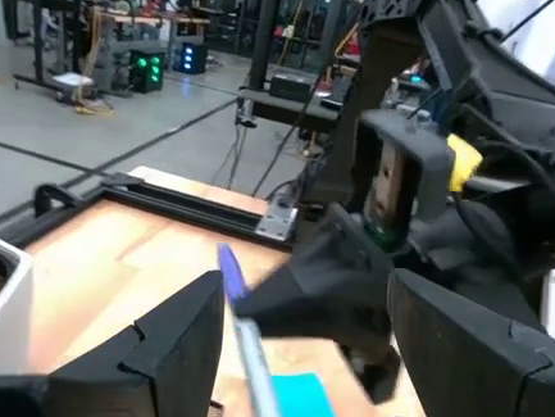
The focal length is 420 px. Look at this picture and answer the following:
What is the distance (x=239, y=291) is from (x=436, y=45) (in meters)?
0.267

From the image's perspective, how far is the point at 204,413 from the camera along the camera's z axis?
86 mm

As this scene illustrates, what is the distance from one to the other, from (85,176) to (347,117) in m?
2.614

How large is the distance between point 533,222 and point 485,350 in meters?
0.182

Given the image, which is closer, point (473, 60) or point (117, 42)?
point (473, 60)

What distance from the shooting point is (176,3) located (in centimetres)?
542.4

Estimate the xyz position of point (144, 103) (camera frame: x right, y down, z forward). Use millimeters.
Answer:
(-1523, -1198, 4681)

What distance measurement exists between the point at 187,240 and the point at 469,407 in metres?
0.625

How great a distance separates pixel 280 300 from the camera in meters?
0.206

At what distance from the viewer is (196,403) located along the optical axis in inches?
3.14

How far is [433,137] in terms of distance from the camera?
17.6 cm

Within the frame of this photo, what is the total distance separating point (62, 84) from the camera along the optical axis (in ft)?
13.479

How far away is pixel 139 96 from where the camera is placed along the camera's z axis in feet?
15.987

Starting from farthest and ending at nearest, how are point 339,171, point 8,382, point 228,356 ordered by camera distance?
point 339,171 > point 228,356 > point 8,382

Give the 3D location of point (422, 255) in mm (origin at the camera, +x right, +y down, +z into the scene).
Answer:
(71, 23, 206)

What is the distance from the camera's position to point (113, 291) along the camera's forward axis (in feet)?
1.710

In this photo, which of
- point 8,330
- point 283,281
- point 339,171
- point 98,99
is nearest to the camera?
point 283,281

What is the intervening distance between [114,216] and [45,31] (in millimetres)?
4616

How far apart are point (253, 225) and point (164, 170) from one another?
8.347 ft

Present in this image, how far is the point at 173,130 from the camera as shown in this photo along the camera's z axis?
4035mm

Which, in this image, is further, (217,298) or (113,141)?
(113,141)

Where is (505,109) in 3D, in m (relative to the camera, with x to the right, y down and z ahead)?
(0.143, -0.062, 0.264)
